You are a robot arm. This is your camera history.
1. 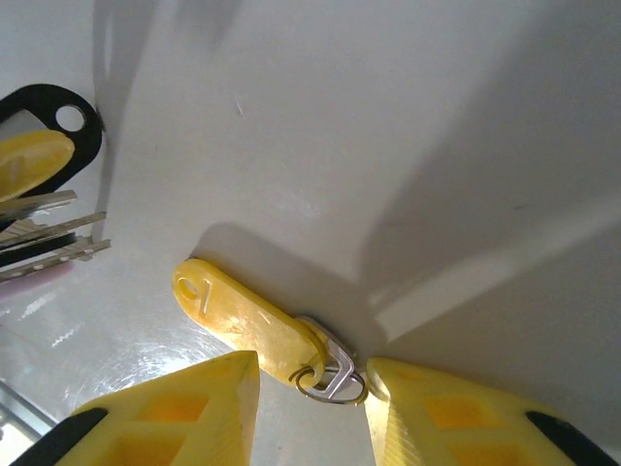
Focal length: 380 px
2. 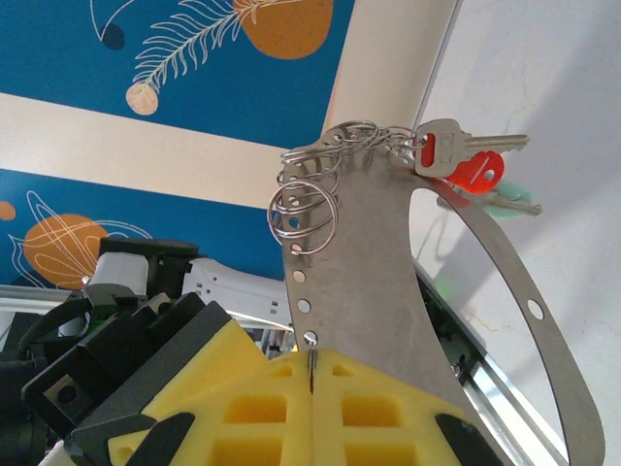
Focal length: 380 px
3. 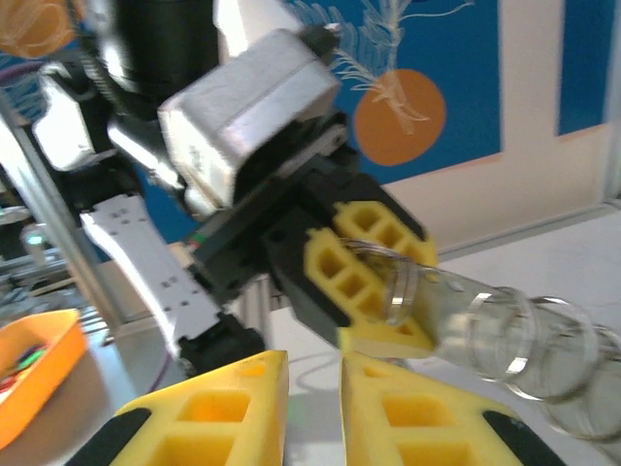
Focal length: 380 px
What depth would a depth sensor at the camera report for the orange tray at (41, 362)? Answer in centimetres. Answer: Around 55.7 cm
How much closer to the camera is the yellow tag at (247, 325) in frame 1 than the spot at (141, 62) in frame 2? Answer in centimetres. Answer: 49.7 cm
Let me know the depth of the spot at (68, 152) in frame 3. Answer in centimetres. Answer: Around 36.1 cm
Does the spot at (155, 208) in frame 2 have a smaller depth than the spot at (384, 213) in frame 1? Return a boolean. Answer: False
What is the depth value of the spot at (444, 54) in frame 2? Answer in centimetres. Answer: Around 56.9 cm
